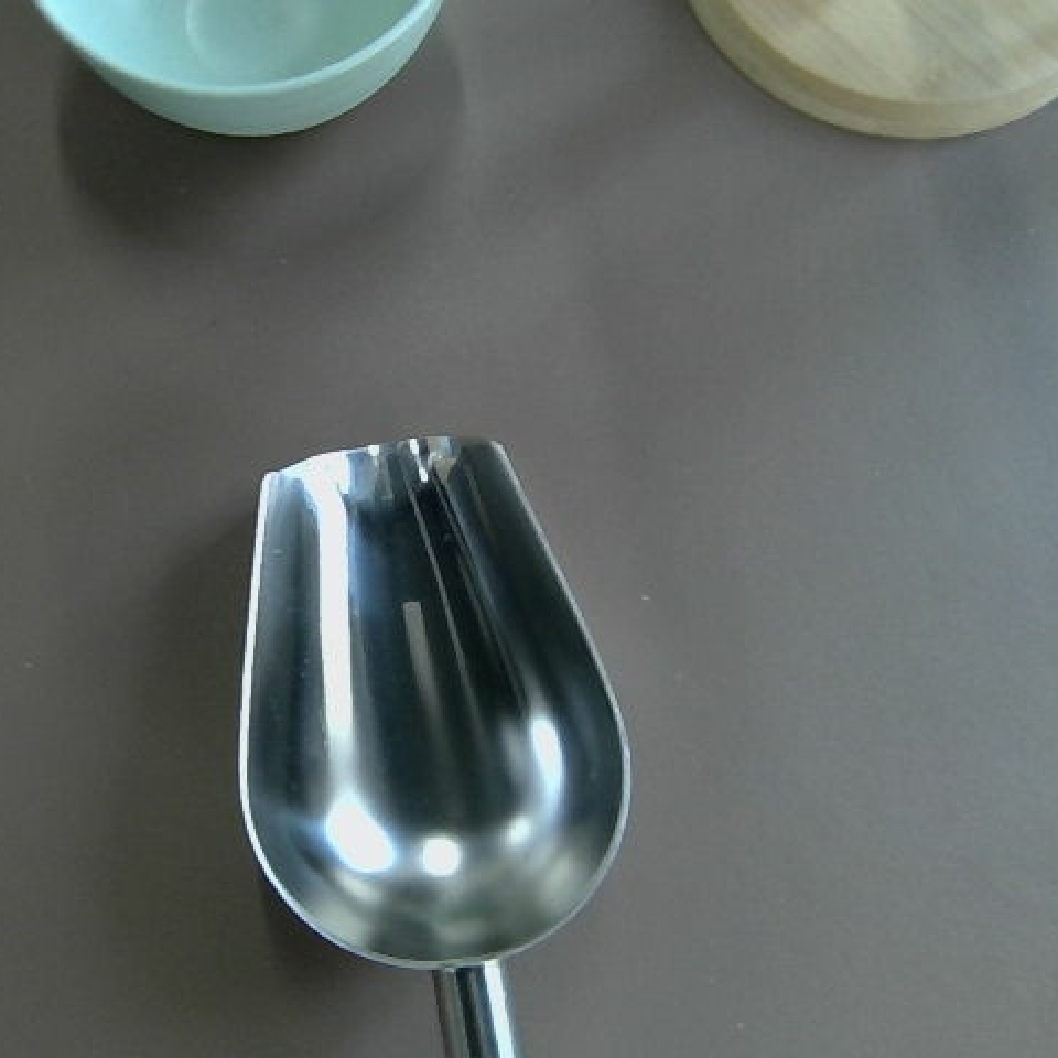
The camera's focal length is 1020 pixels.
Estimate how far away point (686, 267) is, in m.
0.324
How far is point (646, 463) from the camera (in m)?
0.312
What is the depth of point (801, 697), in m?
0.296
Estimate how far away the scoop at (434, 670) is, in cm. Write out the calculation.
Physical size ≈ 14.2 cm
Endpoints: (434, 437), (434, 970)
Apparent size = 970 - 437 = 533 px
Depth = focal length · physical size / apparent size = 1020 · 14.2 / 533 = 27.2 cm
